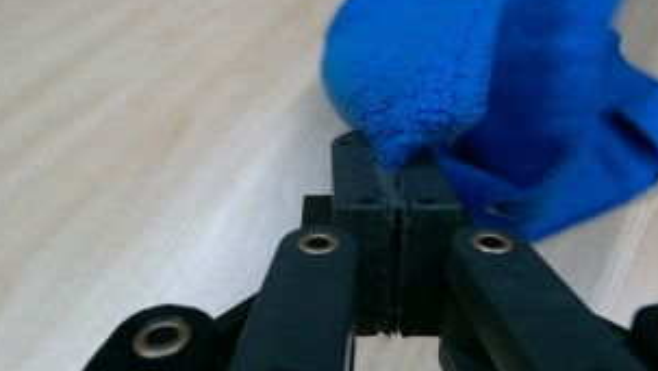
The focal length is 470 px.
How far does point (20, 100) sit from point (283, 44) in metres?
0.157

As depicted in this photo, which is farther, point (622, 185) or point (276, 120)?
point (276, 120)

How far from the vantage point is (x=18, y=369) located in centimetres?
18.4

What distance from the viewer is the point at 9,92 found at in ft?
0.924

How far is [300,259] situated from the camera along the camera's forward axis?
73 millimetres

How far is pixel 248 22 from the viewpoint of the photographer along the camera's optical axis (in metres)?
0.312

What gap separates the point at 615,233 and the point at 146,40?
0.289m

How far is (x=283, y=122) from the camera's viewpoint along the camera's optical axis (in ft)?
0.839

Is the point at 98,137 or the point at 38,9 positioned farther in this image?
the point at 38,9

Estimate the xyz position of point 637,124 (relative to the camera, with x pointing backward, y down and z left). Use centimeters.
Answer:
(-22.8, -3.0, -15.3)

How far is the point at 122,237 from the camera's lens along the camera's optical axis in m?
0.217

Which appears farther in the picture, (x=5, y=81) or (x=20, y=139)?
(x=5, y=81)

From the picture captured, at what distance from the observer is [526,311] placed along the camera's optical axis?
0.060 meters

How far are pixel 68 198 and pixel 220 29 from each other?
0.474 feet

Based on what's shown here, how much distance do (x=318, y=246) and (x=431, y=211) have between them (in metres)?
0.021

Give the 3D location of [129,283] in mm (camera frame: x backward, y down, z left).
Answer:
(-203, 42, 85)

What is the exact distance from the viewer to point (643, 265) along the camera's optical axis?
0.641 ft
